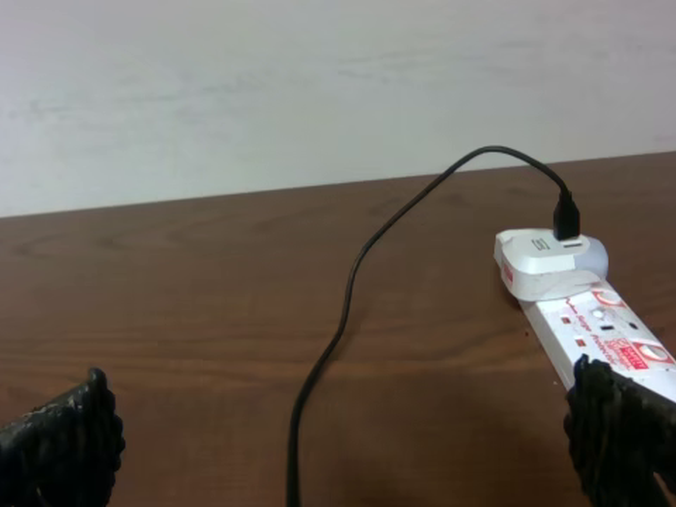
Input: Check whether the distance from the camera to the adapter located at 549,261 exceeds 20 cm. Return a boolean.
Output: true
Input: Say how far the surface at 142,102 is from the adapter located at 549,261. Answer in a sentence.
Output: In the real scene, the surface at 142,102 and the adapter located at 549,261 are separated by 50.5 cm, point to point.
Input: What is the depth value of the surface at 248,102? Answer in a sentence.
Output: In camera coordinates, the surface at 248,102 has a depth of 56.6 cm.
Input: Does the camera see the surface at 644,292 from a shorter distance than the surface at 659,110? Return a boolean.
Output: true
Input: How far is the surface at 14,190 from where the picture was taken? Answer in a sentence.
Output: From where the picture was taken, the surface at 14,190 is about 63.5 cm away.
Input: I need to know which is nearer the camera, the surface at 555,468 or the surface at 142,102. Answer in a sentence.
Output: When the surface at 555,468 and the surface at 142,102 are compared by distance to the camera, the closer is the surface at 555,468.
